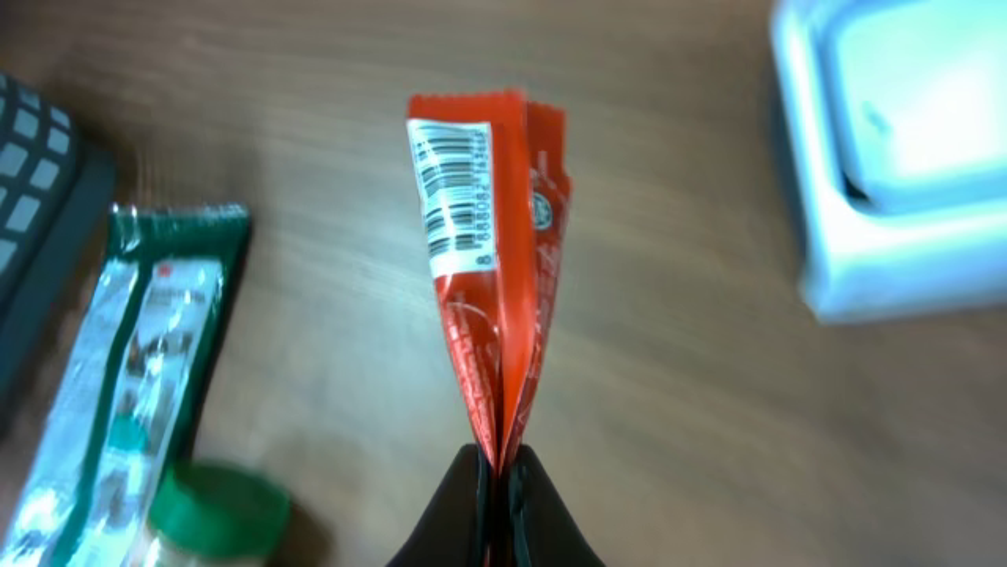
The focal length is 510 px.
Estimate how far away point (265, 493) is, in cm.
29.2
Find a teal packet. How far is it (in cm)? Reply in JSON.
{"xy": [120, 424], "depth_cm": 33.5}
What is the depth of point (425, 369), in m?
0.299
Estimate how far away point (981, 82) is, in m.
0.175
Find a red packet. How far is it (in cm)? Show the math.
Location: (483, 136)
Opposite edges: (483, 95), (515, 451)
Size in the image = √((515 − 483)² + (451 − 95)²) = 357 px
Real size ≈ 6.6 cm
Depth = focal length × real size / size in the image = 510 × 6.6 / 357 = 9.4 cm
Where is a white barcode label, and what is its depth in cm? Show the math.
Location: (452, 147)
Opposite edges: (422, 199), (493, 195)
Size in the image = √((493 − 422)² + (199 − 195)²) = 71 px
Real size ≈ 1.3 cm
Depth = focal length × real size / size in the image = 510 × 1.3 / 71 = 9.3 cm
